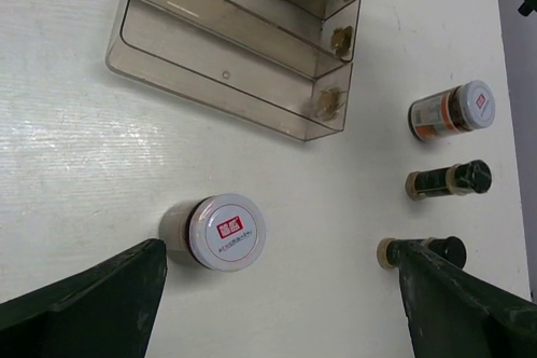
How much space is there between your fingertips and the white-lidded jar near (221, 230)? 7.1 inches
